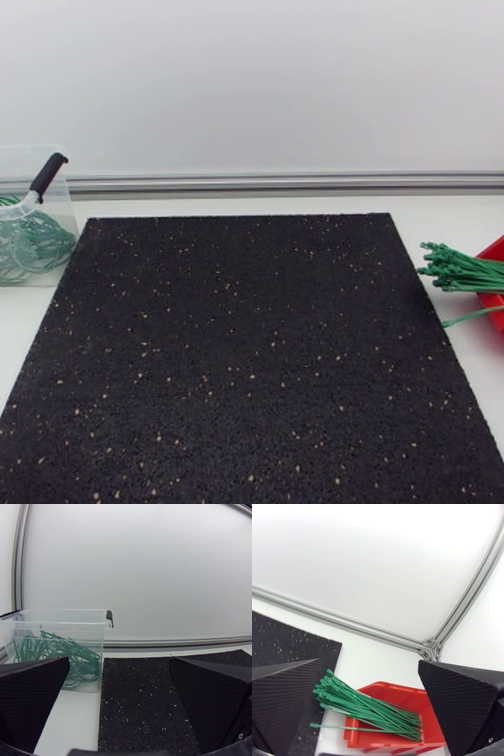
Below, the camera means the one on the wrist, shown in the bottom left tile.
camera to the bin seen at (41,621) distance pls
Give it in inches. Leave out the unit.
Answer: 11.1
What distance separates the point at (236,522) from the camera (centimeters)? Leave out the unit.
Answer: 55.0
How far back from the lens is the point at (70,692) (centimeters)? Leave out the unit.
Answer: 34.7
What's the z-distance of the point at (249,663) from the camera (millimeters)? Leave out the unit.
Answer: 451
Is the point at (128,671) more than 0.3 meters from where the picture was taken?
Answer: Yes.
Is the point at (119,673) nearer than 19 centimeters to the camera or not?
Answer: No.
